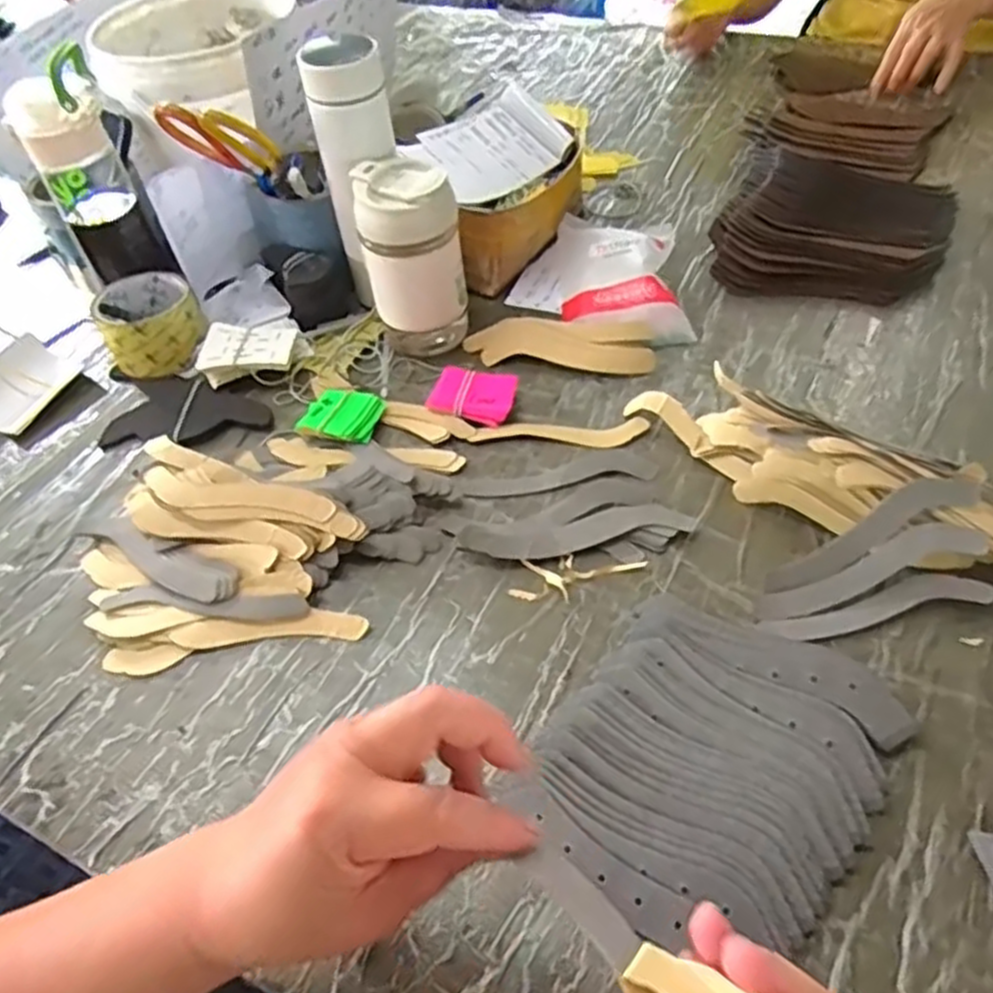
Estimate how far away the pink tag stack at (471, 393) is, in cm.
64.2
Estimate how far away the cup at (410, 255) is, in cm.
65.8
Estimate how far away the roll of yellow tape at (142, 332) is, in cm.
71.2
